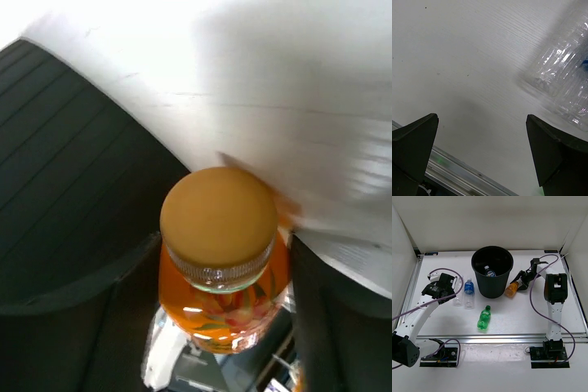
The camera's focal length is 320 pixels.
Under 0.1 metres from my fingertips to the orange bottle at [218, 245]? Answer in JSON. Answer: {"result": true}
side-to-side offset of the bin at [45, 139] from fingertips
Answer in m. Answer in JSON. Count right as positive. Answer: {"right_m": -0.089}
how much further does the gripper need to advance to be level with the bin at [45, 139]
Answer in m. Answer in JSON. Answer: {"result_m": 0.038}
